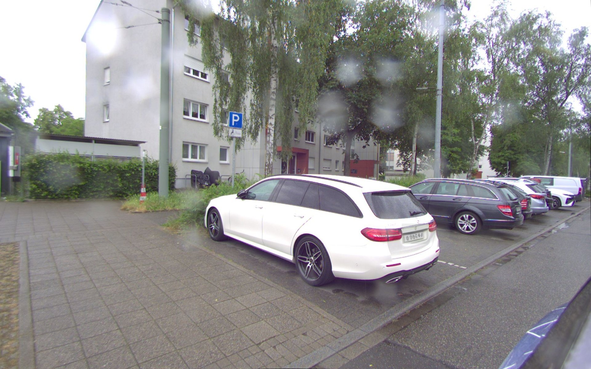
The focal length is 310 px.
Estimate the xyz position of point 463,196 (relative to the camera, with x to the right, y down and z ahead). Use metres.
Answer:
(4.77, 0.41, 8.48)

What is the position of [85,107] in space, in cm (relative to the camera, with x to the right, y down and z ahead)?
(-1632, -558, 2421)

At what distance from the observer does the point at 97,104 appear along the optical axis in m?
23.1

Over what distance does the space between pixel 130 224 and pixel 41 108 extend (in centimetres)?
7820

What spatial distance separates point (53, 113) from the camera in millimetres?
66335

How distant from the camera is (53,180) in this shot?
35.9 feet

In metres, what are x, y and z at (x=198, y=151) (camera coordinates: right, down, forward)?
(-6.21, -1.91, 20.47)

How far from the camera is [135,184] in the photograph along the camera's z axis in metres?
12.8

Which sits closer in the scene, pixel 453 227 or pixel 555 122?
pixel 453 227

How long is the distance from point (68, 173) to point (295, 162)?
16.7 meters

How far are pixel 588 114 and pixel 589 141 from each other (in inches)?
113

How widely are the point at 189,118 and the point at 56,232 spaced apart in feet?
47.0

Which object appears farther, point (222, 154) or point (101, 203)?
point (222, 154)

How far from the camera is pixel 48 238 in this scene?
5.75m

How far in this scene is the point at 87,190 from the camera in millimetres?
11682

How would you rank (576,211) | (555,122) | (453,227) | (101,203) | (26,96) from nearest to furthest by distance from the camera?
(453,227)
(101,203)
(576,211)
(555,122)
(26,96)

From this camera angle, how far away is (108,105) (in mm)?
22508

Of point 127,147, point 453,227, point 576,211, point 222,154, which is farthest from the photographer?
point 222,154

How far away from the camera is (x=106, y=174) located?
12003mm

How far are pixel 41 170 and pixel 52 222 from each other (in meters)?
4.73

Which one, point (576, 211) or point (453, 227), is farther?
point (576, 211)

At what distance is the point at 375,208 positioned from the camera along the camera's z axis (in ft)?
12.7

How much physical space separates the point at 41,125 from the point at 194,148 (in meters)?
64.9
